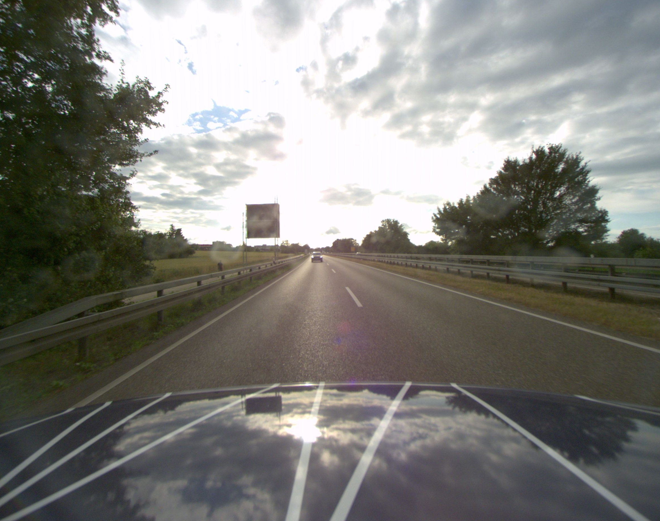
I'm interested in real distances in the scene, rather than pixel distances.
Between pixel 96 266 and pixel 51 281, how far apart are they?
126cm

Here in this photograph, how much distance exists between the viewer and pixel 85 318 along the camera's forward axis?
4056 millimetres

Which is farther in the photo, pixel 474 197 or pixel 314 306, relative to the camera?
pixel 474 197

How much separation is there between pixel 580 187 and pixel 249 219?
99.8ft

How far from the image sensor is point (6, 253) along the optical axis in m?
4.58

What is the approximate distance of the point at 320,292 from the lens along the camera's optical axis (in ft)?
34.8

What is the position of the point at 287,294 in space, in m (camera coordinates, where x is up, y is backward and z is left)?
(-1.36, -10.33, 1.77)

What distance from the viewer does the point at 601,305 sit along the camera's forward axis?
7.50 metres

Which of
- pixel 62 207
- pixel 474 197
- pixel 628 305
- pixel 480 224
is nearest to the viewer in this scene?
pixel 62 207

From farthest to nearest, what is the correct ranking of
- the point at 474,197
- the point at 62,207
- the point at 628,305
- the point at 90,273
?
the point at 474,197 > the point at 628,305 > the point at 90,273 > the point at 62,207

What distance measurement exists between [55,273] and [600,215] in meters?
36.3

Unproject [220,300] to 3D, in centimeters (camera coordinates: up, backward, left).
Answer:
(-150, -949, 414)

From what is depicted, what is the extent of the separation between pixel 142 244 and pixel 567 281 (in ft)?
46.1

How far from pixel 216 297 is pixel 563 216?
28.8 metres

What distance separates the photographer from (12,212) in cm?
457

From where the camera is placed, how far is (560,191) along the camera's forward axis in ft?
77.7

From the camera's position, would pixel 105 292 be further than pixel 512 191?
No

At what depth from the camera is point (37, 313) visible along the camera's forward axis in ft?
16.7

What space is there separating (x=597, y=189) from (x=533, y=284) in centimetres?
2084

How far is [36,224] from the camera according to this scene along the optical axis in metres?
4.97

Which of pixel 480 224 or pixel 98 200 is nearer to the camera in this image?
pixel 98 200

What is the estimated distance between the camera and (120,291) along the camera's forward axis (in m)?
7.90

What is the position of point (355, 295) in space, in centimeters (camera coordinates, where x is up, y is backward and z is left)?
(-130, -968, -92)
